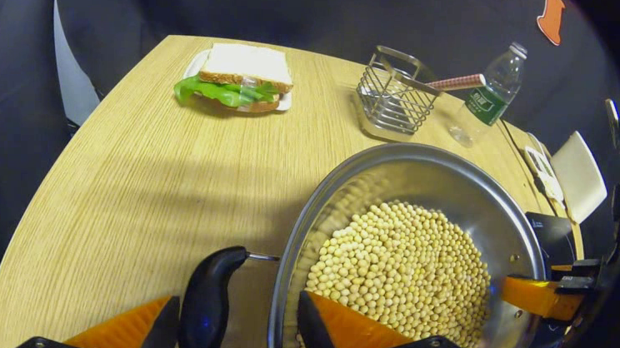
camera distance: the spot at pixel <346, 47> less than the spot at pixel <109, 269>?
Answer: Nope.
Give me the difference in range between the spot at pixel <211, 116> and the spot at pixel <85, 248>, the first being farther. Use inches.
Answer: 5.5 inches.
Along the viewing direction, how far away is the spot at pixel <384, 290>? Use inches.
Answer: 7.1 inches.
Depth reading at the spot at pixel <352, 41>? Use inches.
Answer: 19.9 inches.
